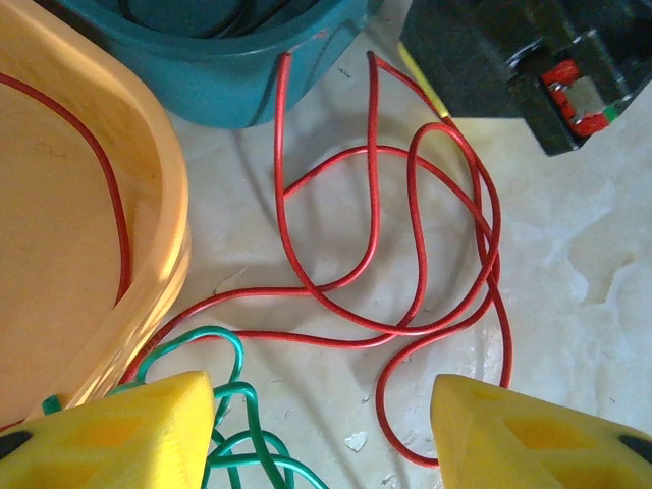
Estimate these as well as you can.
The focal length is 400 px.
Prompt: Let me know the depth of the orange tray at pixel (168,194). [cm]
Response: roughly 9.9 cm

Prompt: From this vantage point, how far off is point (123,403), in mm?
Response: roughly 74 mm

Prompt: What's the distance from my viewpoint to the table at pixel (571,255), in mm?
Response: roughly 177 mm

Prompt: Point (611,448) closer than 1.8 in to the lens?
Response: no

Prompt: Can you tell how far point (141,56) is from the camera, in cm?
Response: roughly 11.5 cm

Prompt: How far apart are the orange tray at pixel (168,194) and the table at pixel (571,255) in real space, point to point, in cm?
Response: roughly 17.0 cm

